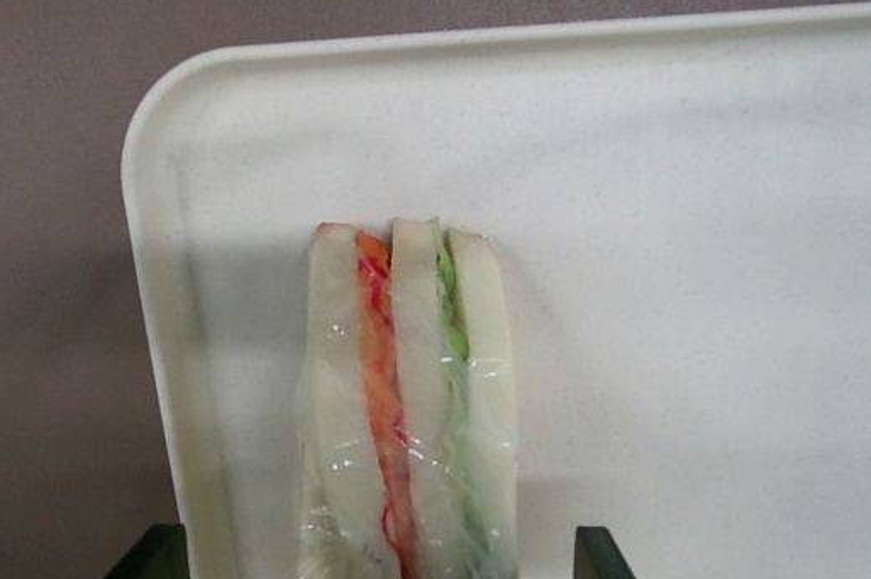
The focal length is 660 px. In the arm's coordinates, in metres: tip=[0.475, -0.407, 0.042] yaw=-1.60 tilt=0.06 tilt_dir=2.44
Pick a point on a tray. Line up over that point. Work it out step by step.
Tray: at (770, 249)
Spot straight below the gripper: (386, 535)
Error right in the picture ≈ 0.104 m
Error up in the picture ≈ 0.068 m
Picture right, in the arm's axes = (cos(yaw), sin(yaw)) = (cos(-1.60), sin(-1.60)) = (-0.029, -1.000)
Picture up, in the arm's axes = (-sin(yaw), cos(yaw)) = (1.000, -0.029)
Move = error right × picture right + error up × picture up = 0.104 × (-0.029, -1.000) + 0.068 × (1.000, -0.029) = (0.065, -0.106) m
Target = tip + move = (0.475, -0.407) + (0.065, -0.106) = (0.540, -0.513) m
Distance to move = √(0.065² + (-0.106)²) = 0.124 m
Lined up to begin with (within 0.02 m)? 0.124 ≥ 0.02, so no
